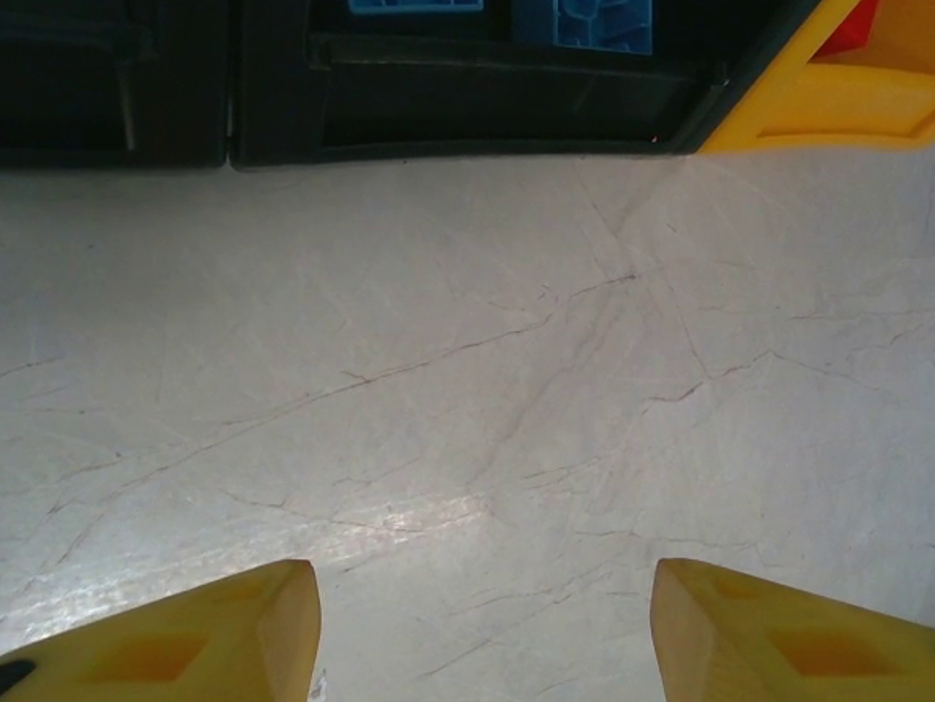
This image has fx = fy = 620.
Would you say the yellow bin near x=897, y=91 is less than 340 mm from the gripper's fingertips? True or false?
true
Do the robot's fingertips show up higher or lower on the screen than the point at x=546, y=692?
higher
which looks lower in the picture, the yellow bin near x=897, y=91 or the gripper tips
the gripper tips
